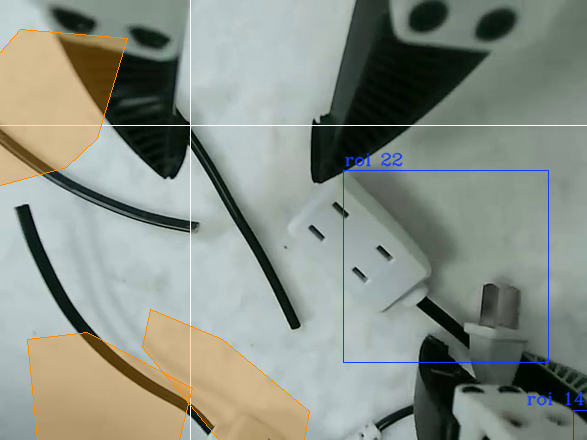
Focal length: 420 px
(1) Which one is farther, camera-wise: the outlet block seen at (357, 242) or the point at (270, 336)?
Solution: The point at (270, 336) is farther.
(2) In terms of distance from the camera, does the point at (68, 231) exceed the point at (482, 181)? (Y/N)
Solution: Y
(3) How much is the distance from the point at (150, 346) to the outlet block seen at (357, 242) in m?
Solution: Estimated: 0.115 m.
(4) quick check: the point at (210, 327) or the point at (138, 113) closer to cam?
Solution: the point at (138, 113)
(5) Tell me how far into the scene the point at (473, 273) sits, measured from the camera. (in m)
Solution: Estimated at 0.168 m.
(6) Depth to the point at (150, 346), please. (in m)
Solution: Close to 0.200 m.
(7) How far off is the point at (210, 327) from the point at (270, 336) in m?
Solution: About 0.028 m.
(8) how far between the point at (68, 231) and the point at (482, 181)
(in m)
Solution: Roughly 0.181 m in a straight line.
